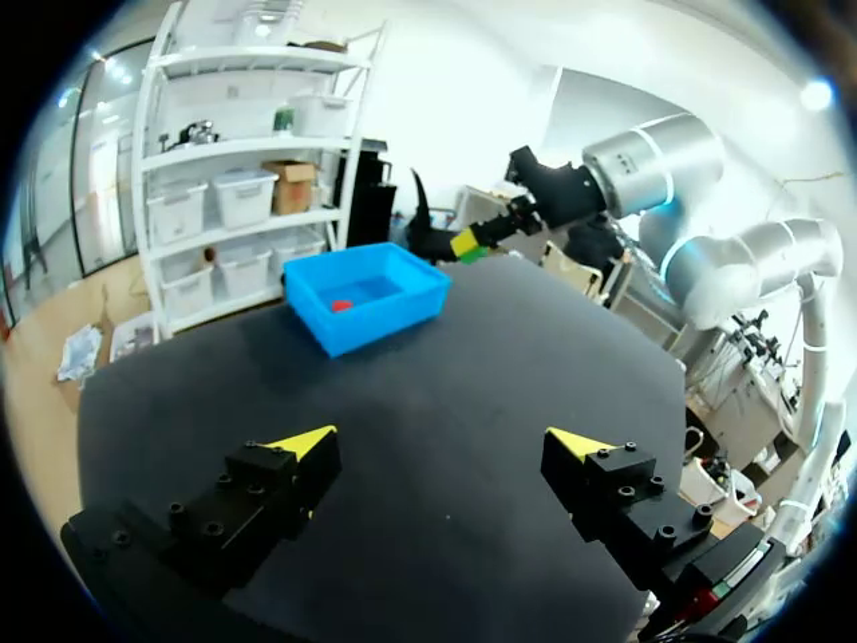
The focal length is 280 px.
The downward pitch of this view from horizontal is 34°.
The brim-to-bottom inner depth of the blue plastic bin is 2.7 inches.
